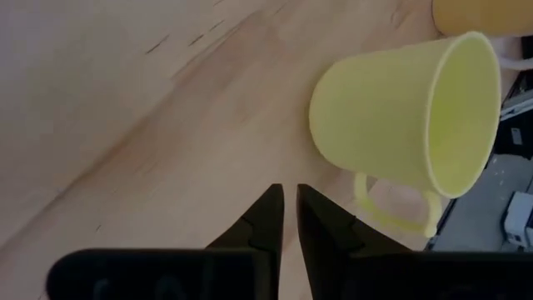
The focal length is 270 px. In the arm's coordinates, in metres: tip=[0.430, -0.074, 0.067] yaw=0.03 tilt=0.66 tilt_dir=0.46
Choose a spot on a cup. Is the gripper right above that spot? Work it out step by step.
Cup: at (500, 17)
Where the gripper would land: (218, 175)
Error right in the picture: about 0.231 m
Error up in the picture: about 0.123 m
Picture right, in the arm's axes = (cos(yaw), sin(yaw)) = (cos(0.03), sin(0.03)) = (1.000, 0.030)
Picture up, in the arm's axes = (-sin(yaw), cos(yaw)) = (-0.030, 1.000)
Move = error right * picture right + error up * picture up = 0.231 * (1.000, 0.030) + 0.123 * (-0.030, 1.000) = (0.227, 0.130) m
New position = tip + move = (0.430, -0.074) + (0.227, 0.130) = (0.657, 0.056) m
Distance to move = sqrt(0.227^2 + 0.130^2) = 0.262 m
Lined up (within 0.02 m)? 0.262 >= 0.02, so no
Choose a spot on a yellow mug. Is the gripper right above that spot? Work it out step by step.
Yellow mug: at (404, 108)
Where the gripper would land: (218, 175)
Error right in the picture: about 0.061 m
Error up in the picture: about 0.038 m
Picture right, in the arm's axes = (cos(yaw), sin(yaw)) = (cos(0.03), sin(0.03)) = (1.000, 0.030)
Picture up, in the arm's axes = (-sin(yaw), cos(yaw)) = (-0.030, 1.000)
Move = error right * picture right + error up * picture up = 0.061 * (1.000, 0.030) + 0.038 * (-0.030, 1.000) = (0.060, 0.040) m
New position = tip + move = (0.430, -0.074) + (0.060, 0.040) = (0.490, -0.034) m
Distance to move = sqrt(0.060^2 + 0.040^2) = 0.072 m
Lined up (within 0.02 m)? 0.072 >= 0.02, so no
